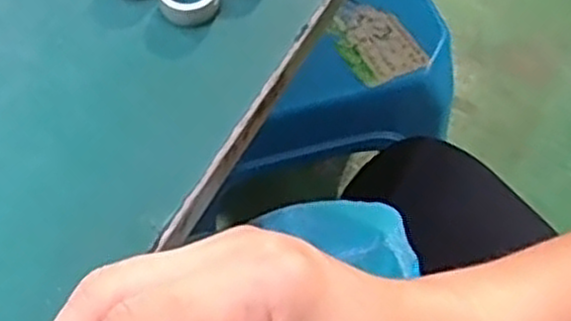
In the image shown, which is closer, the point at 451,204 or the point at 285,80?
the point at 285,80

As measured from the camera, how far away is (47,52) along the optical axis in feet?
1.026

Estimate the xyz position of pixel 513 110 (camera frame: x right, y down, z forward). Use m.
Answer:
(0.355, -0.077, 1.218)

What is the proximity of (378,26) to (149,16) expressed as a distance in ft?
1.198

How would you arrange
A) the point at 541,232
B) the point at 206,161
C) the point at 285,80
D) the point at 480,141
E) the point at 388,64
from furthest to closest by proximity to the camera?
the point at 480,141
the point at 388,64
the point at 541,232
the point at 285,80
the point at 206,161

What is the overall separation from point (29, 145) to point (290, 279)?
0.485 ft

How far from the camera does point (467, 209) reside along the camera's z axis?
1.801 ft

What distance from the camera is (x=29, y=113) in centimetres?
29.6

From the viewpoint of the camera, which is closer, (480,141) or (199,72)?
(199,72)

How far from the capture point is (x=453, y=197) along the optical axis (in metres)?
0.553

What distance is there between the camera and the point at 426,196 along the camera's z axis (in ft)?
1.817

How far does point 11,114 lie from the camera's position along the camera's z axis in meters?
0.295

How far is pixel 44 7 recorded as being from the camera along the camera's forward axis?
0.325m

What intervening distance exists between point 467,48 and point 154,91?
1024 millimetres

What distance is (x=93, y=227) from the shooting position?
0.269m

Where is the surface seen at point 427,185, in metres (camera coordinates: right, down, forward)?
(0.102, 0.019, 0.556)

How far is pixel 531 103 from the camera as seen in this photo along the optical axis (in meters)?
1.229

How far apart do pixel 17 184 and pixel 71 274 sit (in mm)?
45

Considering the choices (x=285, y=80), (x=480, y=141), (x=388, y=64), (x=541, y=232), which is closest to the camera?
(x=285, y=80)

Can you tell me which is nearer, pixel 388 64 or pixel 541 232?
pixel 541 232

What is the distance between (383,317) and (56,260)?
124 millimetres

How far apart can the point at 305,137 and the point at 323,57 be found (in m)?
0.066

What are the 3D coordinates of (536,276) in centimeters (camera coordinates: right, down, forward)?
(8.3, 3.9, 25.7)
